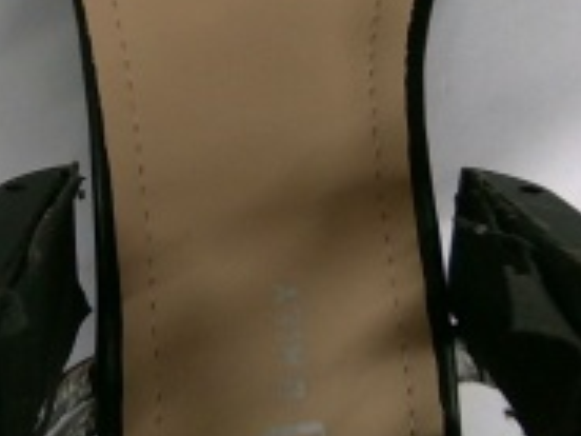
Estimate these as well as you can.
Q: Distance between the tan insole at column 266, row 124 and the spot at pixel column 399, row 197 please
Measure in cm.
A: 2.3 cm
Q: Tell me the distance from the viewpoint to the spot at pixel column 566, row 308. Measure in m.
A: 0.080 m
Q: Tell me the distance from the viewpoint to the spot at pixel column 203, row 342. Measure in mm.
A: 100 mm
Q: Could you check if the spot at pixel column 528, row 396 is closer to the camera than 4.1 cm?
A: No
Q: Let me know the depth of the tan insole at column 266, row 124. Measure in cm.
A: 10.5 cm
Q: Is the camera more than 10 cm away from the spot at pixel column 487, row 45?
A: Yes
